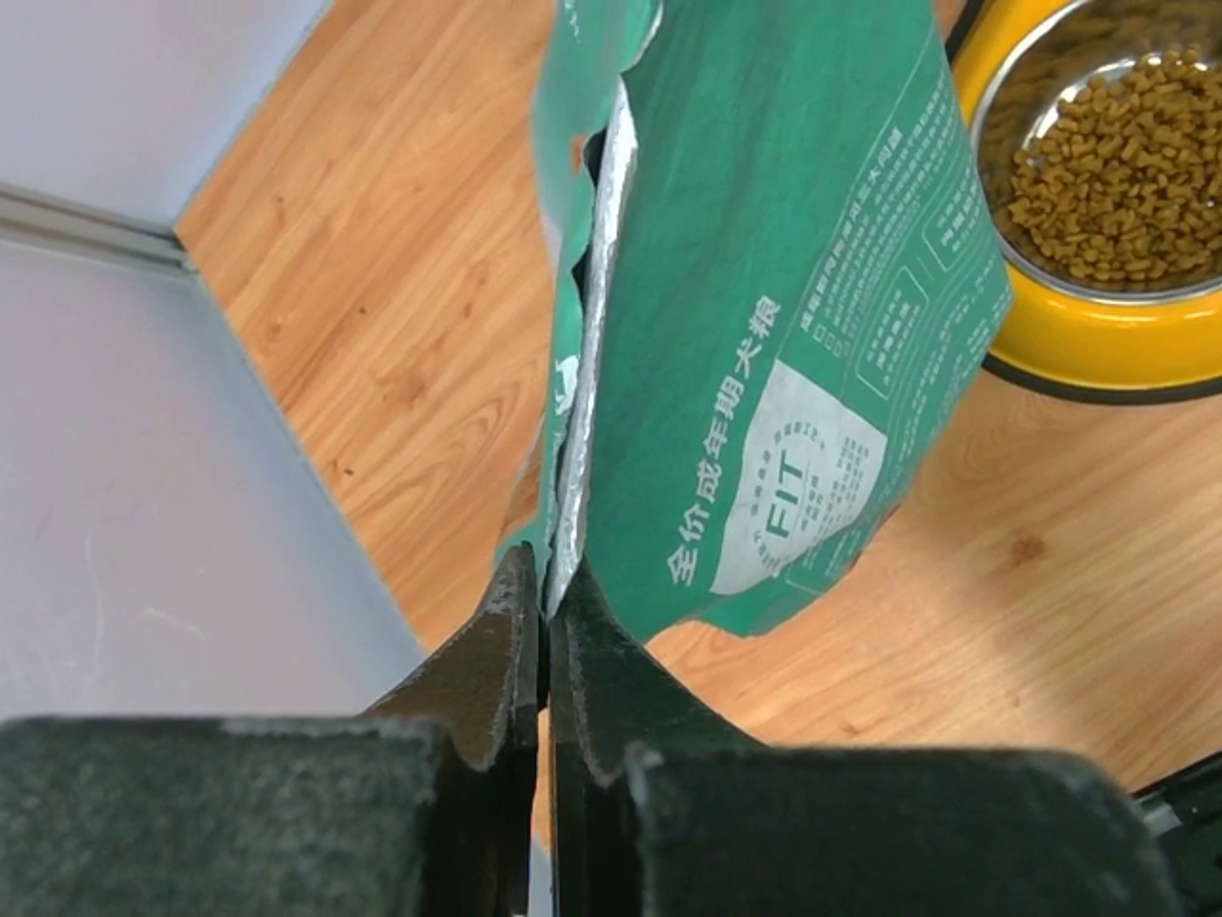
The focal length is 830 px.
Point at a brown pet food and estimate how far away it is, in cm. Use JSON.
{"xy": [1142, 182], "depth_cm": 35.8}
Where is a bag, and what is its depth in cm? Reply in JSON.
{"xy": [772, 230], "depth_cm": 16.9}
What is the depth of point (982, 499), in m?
0.413
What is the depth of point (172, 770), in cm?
3.2
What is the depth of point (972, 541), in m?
0.415
